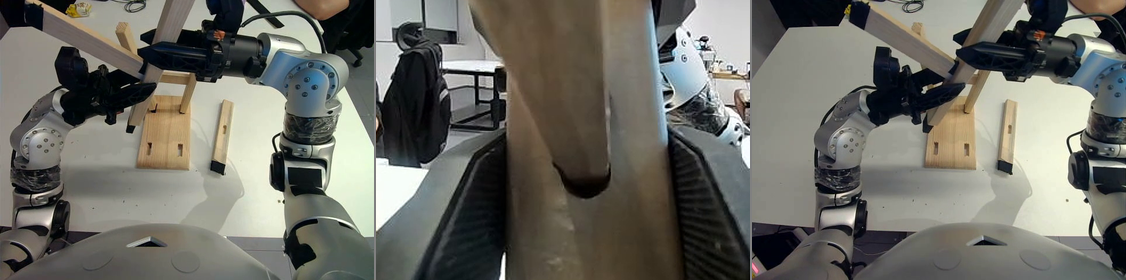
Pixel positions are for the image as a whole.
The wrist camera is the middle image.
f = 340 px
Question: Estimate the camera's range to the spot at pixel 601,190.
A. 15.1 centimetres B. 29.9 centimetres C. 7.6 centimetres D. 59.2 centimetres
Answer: C

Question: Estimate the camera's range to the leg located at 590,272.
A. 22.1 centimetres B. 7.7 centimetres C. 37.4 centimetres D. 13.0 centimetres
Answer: B

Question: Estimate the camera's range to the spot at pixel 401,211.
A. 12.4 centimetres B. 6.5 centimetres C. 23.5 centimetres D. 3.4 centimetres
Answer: B

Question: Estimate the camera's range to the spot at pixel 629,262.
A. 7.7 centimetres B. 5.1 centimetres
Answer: A

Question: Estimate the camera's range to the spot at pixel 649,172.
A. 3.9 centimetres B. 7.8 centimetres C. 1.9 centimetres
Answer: B

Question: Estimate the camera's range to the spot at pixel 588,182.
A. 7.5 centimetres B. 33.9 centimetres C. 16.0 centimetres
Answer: A

